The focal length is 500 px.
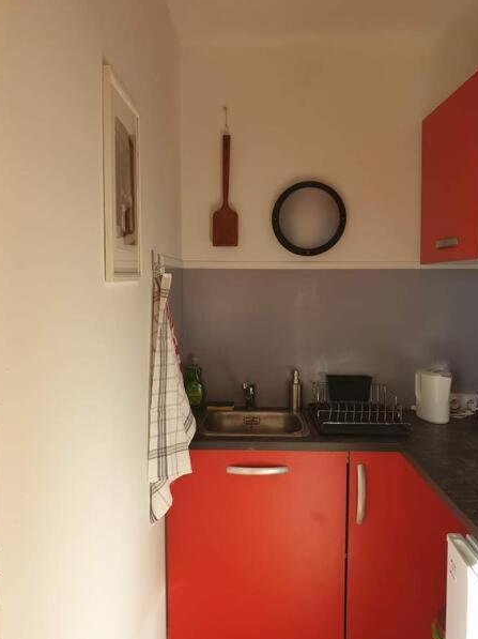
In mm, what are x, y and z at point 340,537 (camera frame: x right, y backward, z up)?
(380, -1878, -814)

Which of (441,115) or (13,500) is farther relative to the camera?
(441,115)

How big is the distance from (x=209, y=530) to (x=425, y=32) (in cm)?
228

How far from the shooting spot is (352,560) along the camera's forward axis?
1.87 meters

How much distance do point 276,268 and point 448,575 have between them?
4.70 ft

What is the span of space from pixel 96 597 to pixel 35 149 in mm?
880

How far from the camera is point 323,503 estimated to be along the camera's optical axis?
1873 mm

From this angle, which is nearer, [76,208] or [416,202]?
[76,208]

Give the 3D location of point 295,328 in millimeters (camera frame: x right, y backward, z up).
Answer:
(268, -2355, -40)

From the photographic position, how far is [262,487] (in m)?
1.88

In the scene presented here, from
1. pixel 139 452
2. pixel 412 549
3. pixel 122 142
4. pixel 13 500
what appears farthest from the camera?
pixel 412 549

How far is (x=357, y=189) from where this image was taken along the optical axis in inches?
90.3

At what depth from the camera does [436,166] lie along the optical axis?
2.08m

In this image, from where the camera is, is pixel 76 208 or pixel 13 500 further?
pixel 76 208

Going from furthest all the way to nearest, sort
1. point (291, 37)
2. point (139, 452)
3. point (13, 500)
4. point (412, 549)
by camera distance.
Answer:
point (291, 37)
point (412, 549)
point (139, 452)
point (13, 500)

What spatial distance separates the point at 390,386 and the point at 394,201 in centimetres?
86

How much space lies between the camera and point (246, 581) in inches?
75.3

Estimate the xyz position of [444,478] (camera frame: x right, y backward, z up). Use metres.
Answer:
(0.62, -1.51, -0.48)

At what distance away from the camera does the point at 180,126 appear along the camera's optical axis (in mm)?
2278

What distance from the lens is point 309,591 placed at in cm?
190

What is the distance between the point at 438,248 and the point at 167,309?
1174 mm

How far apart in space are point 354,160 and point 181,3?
972 millimetres

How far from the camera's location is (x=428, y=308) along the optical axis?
232cm
